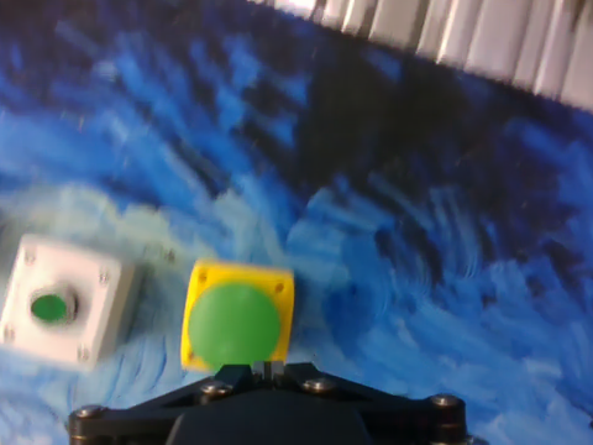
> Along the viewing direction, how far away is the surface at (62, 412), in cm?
44.0 centimetres.
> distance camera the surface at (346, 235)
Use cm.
44.5 centimetres.
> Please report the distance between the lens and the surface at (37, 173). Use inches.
17.4 inches.
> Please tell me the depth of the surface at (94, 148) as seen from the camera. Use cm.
44.3 centimetres.
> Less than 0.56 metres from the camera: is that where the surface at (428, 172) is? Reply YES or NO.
YES.
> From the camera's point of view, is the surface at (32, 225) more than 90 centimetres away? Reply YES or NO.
NO.
